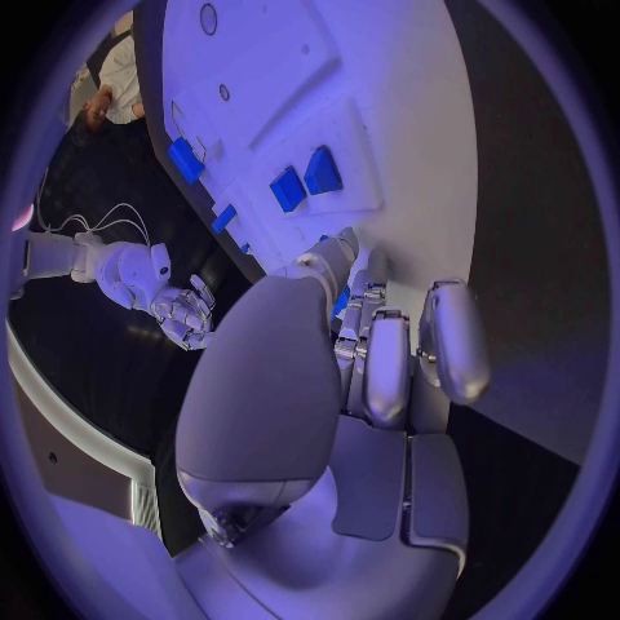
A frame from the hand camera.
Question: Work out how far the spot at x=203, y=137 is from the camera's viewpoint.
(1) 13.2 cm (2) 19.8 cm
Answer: 1

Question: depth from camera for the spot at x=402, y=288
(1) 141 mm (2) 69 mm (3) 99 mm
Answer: 1

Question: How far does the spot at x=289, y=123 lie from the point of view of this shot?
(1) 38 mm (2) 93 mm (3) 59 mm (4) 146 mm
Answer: 2

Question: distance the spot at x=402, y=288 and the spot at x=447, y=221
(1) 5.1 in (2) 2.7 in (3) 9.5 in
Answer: 2

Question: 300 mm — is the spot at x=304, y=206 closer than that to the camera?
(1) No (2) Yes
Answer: 2

